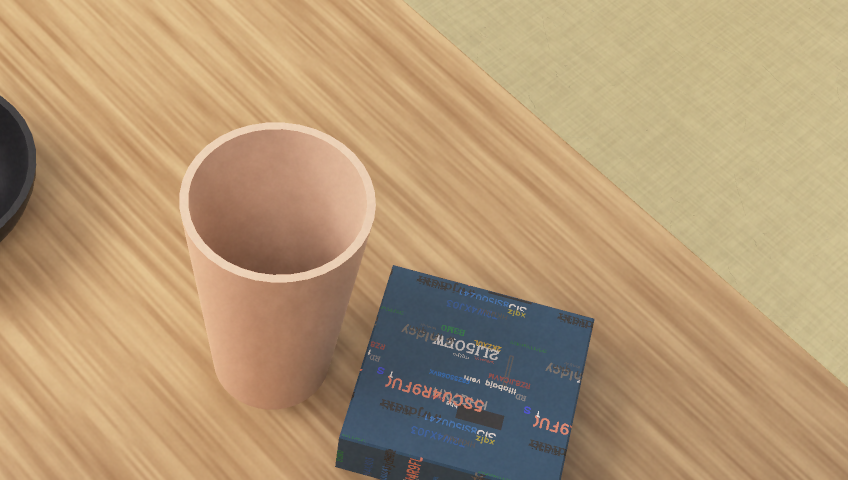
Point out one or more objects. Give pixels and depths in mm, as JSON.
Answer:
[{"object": "cup", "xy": [275, 228], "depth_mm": 558}]

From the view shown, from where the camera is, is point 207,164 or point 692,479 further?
point 692,479

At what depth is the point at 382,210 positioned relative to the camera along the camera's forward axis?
0.636 metres

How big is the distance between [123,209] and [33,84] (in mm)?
80

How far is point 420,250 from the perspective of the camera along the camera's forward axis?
627mm

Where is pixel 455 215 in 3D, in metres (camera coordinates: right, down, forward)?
(0.014, -0.011, 0.639)

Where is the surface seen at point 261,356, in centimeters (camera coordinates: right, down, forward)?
(-5.9, 4.2, 53.3)

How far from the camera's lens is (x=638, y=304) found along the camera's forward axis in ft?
2.044

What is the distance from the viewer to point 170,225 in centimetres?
62.0

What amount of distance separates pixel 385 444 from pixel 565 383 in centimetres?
7.5

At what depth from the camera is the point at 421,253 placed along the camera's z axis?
2.053ft

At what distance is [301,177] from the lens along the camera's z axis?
0.534m

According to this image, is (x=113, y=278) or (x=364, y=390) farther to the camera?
(x=113, y=278)

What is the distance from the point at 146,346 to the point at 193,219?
0.098m

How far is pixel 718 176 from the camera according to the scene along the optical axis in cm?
171.0

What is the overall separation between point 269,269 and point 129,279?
0.066 metres

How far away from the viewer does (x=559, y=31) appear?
181.0 centimetres

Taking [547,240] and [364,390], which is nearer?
[364,390]
